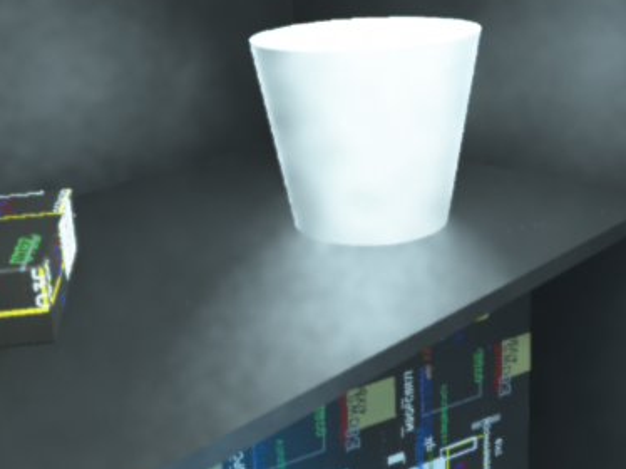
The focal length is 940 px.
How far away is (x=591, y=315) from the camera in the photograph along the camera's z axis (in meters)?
0.445

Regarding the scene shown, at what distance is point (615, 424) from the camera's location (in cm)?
45.3

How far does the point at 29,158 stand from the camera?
1.407 ft

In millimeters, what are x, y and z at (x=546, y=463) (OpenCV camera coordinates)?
(118, 116, 489)

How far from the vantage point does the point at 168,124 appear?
48.1cm

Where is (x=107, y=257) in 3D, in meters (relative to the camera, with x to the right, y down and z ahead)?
(-0.081, 0.009, 0.368)

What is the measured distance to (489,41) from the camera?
441mm

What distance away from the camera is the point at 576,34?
40.9 cm

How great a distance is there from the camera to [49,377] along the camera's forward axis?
275 millimetres

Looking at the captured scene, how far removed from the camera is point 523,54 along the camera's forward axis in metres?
0.431

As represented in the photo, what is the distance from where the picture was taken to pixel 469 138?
1.527 ft
